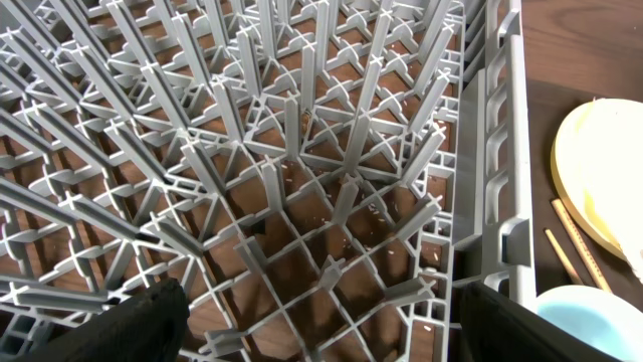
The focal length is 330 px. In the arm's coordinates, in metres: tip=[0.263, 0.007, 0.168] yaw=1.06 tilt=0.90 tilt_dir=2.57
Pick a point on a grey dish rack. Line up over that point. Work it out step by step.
Grey dish rack: at (63, 97)
Going straight down, the gripper lands at: (303, 322)
Offset right in the image: about -0.230 m
Offset up in the image: about 0.190 m
Image right, in the arm's axes = (cos(yaw), sin(yaw)) = (cos(1.06), sin(1.06)) = (0.489, 0.872)
Image up, in the arm's axes = (-sin(yaw), cos(yaw)) = (-0.872, 0.489)
Move = offset right * image right + offset up * image up = -0.230 * (0.489, 0.872) + 0.190 * (-0.872, 0.489) = (-0.278, -0.108) m
Target = tip + move = (0.263, 0.007) + (-0.278, -0.108) = (-0.015, -0.101) m
Distance to move = sqrt((-0.278)^2 + (-0.108)^2) = 0.298 m
Lined up before moving (within 0.02 m)? 0.298 >= 0.02, so no
